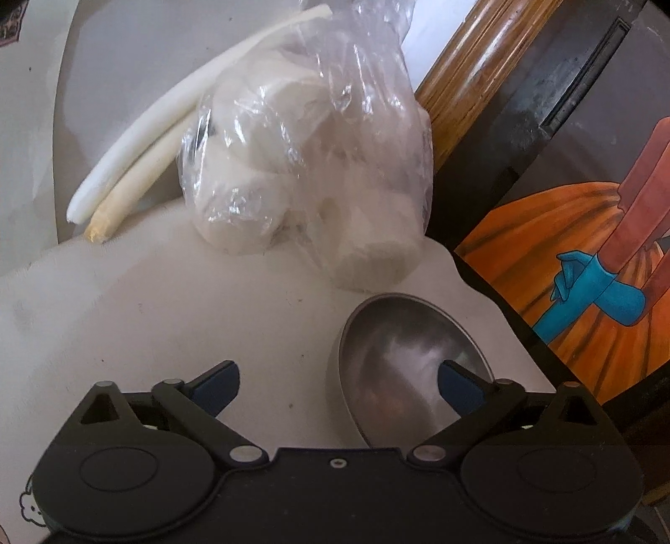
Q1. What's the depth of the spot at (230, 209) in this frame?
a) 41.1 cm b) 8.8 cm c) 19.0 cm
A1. c

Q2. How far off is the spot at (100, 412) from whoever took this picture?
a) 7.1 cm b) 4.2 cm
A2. a

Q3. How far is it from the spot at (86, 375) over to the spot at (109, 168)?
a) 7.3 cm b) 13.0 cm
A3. b

